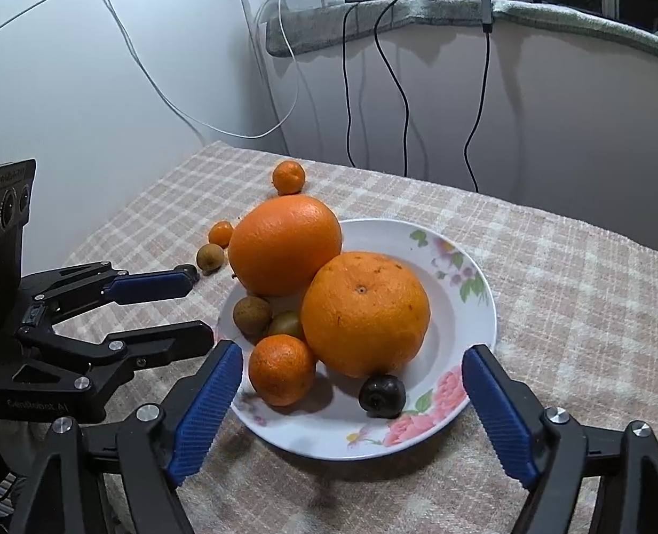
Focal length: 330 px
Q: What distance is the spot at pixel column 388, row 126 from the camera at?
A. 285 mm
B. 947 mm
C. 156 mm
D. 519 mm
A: D
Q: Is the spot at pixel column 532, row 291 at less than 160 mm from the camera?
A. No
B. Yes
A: A
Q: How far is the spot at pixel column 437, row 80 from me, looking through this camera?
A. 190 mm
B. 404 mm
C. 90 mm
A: B
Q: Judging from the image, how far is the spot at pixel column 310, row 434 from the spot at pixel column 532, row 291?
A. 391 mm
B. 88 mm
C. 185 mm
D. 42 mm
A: C
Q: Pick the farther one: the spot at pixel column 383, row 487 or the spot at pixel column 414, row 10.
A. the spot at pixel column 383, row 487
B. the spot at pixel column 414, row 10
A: B
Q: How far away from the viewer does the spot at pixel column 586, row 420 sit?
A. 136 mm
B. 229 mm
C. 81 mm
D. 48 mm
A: A
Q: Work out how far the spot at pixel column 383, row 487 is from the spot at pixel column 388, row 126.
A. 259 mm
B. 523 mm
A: B
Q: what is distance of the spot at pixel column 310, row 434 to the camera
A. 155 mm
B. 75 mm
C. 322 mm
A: A
